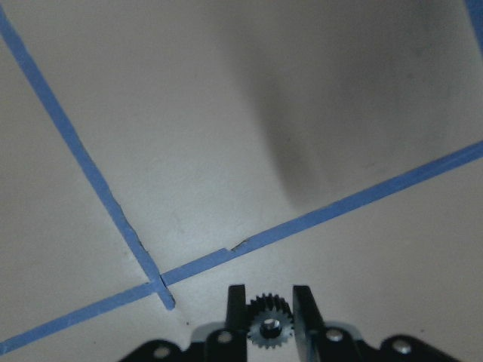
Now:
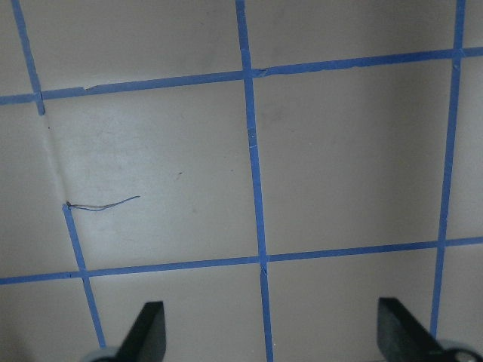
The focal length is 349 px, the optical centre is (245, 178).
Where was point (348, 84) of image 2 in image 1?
out of view
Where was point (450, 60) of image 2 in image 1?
out of view
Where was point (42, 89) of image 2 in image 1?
[162, 271]
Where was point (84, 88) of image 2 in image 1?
[229, 249]
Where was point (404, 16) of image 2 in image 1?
out of view
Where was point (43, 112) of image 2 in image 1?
[173, 305]
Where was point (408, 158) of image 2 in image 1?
out of view
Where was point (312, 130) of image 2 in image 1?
out of view
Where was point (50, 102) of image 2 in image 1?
[178, 286]
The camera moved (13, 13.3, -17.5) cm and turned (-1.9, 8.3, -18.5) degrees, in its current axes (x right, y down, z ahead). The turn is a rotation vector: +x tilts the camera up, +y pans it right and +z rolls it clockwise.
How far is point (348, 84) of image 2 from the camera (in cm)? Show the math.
Same point in image 1: out of view, so can't triangulate
Estimated depth ≈ 40.6 cm
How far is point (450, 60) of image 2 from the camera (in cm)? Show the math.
Same point in image 1: out of view, so can't triangulate
Estimated depth ≈ 39.8 cm
